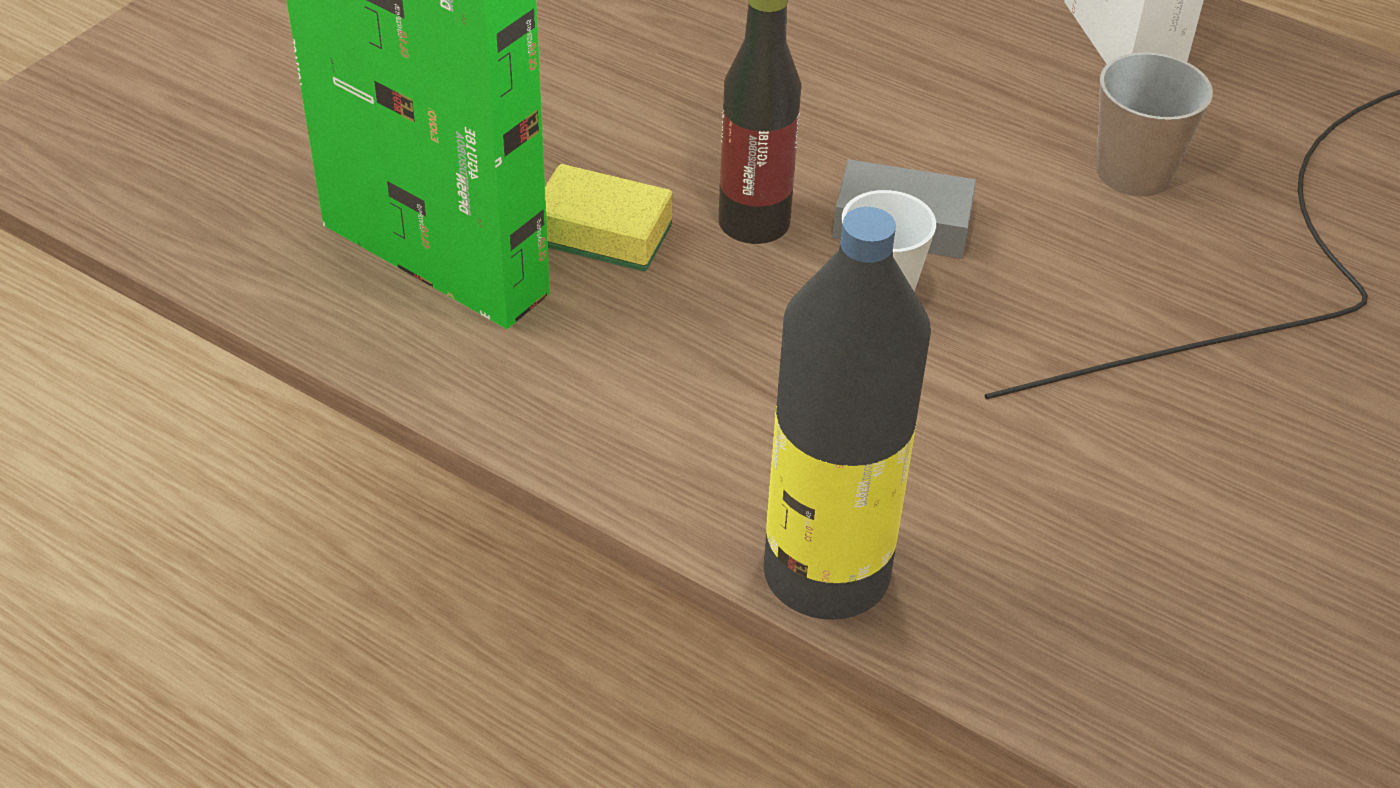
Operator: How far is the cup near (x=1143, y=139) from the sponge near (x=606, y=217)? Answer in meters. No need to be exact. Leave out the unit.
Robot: 0.4
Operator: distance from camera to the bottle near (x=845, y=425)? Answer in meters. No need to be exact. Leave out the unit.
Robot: 1.1
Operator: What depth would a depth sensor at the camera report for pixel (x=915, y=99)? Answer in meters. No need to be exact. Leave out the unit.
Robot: 1.6
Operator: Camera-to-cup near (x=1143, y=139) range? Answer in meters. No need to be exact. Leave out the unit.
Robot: 1.5
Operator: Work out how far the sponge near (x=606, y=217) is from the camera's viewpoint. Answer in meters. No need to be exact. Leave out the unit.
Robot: 1.4
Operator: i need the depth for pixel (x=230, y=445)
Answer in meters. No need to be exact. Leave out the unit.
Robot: 2.2
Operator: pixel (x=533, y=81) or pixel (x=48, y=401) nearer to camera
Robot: pixel (x=533, y=81)
